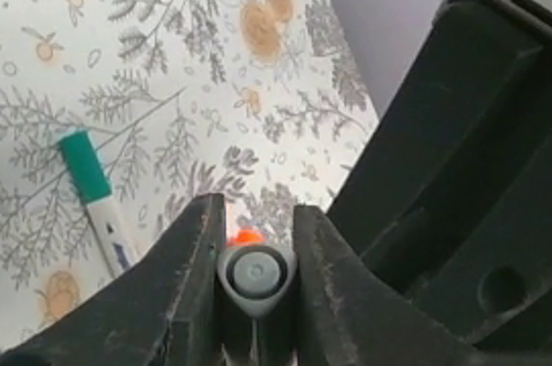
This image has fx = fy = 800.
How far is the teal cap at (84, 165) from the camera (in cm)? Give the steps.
True size ≈ 3.0 cm
Edge pixels: (71, 135), (99, 201)
Apparent size = √((99 − 71)² + (201 − 135)²) = 72 px
Distance from the camera = focal length × true size / apparent size = 800 × 3.0 / 72 = 33.3 cm
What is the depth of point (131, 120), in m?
0.383
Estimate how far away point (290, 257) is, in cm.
11.9
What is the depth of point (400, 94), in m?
0.175
